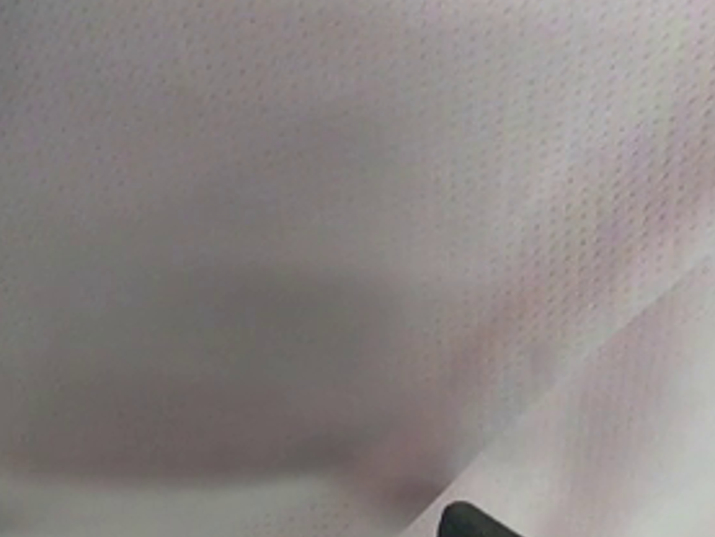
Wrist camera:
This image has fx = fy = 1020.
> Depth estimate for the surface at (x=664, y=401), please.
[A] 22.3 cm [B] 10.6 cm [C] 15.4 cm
[C]
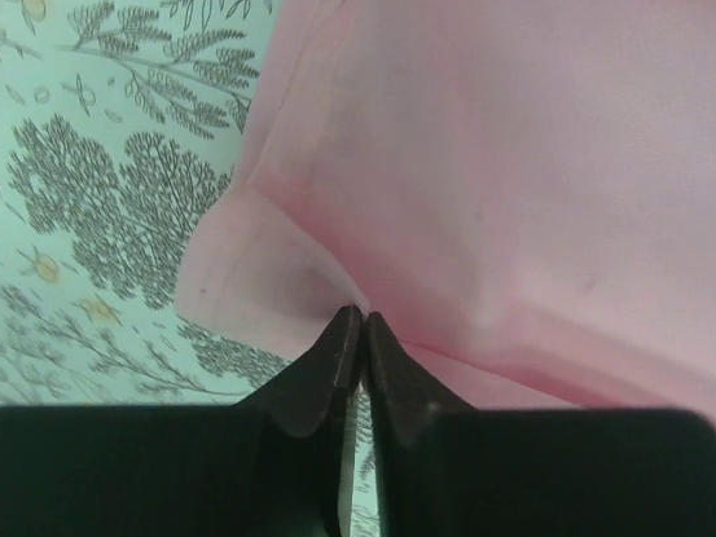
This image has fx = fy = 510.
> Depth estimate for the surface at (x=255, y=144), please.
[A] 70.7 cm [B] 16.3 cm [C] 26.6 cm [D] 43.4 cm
[B]
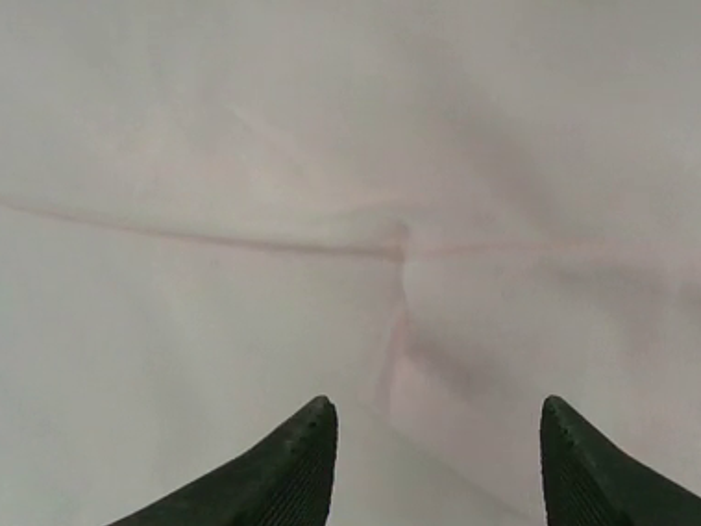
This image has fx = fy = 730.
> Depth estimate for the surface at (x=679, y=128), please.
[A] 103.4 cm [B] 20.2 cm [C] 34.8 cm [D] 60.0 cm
[B]
